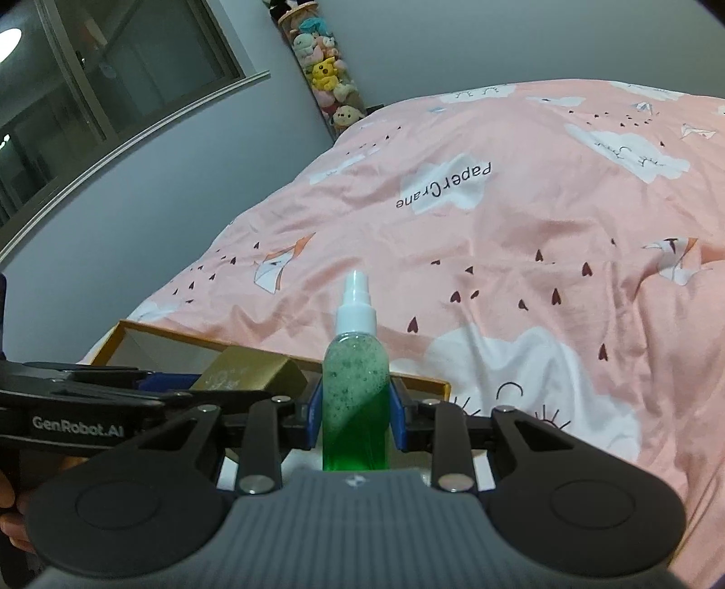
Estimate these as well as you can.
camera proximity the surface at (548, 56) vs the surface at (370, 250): the surface at (370, 250)
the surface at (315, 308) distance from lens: 37.0cm
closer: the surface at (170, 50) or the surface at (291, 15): the surface at (170, 50)
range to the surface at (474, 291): 31.0cm
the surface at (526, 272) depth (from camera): 29.3cm
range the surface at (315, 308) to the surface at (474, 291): 16.8cm
